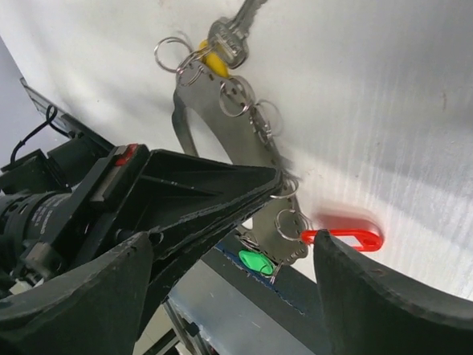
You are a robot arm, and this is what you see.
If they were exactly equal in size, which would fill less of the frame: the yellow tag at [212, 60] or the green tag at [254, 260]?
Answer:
the green tag
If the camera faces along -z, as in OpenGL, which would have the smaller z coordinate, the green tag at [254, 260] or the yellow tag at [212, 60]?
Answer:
the green tag
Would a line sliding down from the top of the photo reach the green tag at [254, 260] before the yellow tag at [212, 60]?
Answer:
no
